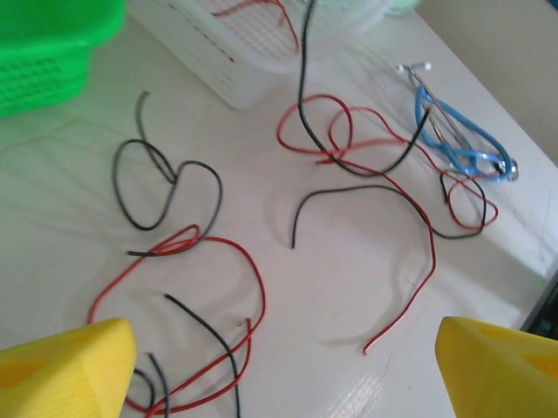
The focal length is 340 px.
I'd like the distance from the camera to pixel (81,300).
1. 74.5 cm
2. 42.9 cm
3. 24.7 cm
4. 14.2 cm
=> 3
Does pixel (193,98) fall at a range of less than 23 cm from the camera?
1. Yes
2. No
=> 2
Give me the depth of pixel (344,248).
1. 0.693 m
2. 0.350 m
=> 2
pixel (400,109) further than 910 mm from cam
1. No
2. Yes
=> 1
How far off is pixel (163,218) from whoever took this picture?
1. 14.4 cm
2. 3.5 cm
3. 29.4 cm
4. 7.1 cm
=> 3
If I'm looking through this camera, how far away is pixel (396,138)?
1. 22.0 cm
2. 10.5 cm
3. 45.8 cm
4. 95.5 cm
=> 3
